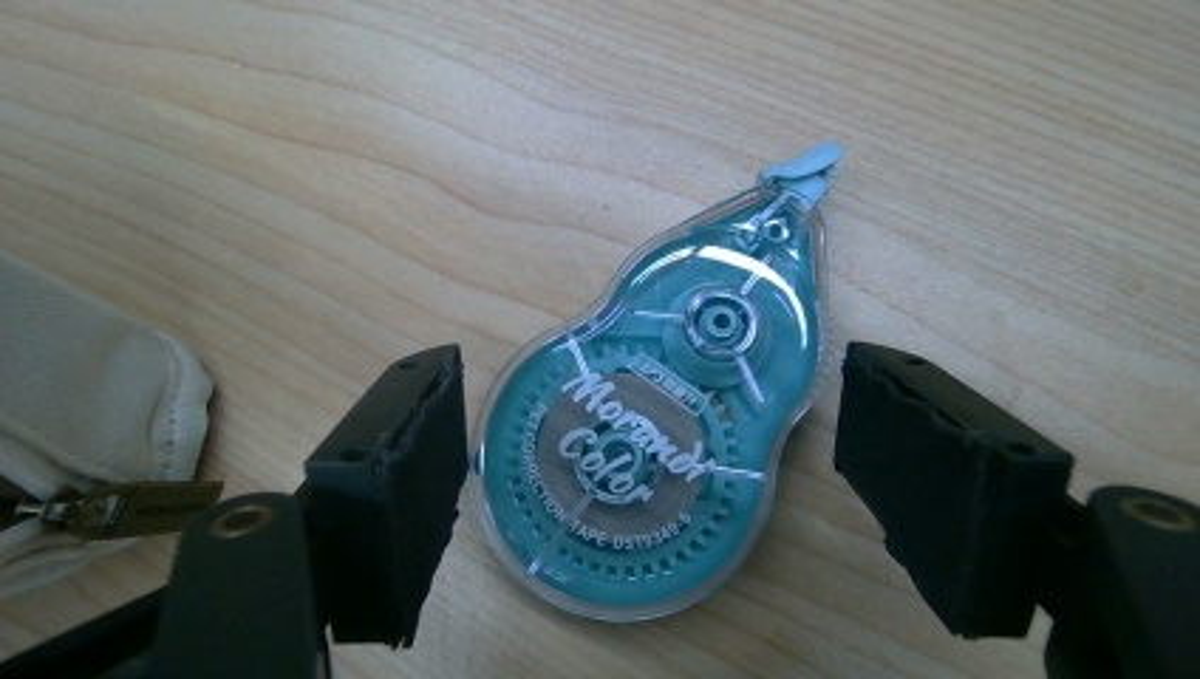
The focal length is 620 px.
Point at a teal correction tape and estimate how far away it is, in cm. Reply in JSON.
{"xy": [658, 459], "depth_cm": 10.1}
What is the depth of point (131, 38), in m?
0.143
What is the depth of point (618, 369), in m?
0.104
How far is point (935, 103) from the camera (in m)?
0.126
